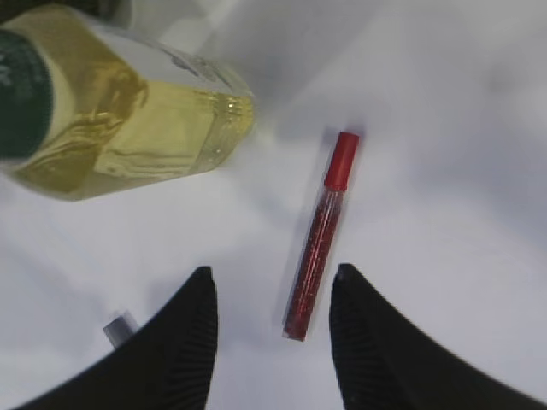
Query: Of left or right, which half of the picture lacks the bottle seen at column 108, row 110?
Result: right
Query: Of the two upright gridlines in a rule-of-thirds overlay, which one, right or left, is closer to the bottle seen at column 108, row 110?
Result: left
Query: Which side of the photo, bottom or top, should a crop start from so that the bottle seen at column 108, row 110 disappears before the cap seen at column 337, row 178?
Result: top
